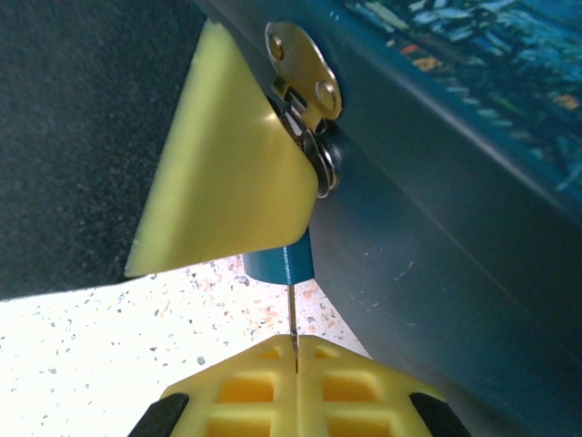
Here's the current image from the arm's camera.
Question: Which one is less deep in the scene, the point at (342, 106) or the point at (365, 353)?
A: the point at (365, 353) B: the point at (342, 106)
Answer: B

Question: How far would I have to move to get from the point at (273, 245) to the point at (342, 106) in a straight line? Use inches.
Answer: 1.1 inches

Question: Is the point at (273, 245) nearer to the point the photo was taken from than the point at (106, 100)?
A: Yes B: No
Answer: B

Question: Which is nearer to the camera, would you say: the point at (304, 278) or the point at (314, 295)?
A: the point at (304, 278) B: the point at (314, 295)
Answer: A

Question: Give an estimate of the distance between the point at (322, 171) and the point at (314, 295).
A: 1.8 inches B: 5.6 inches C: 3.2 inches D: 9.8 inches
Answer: C

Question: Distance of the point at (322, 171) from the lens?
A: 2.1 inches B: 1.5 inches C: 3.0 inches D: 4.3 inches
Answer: C

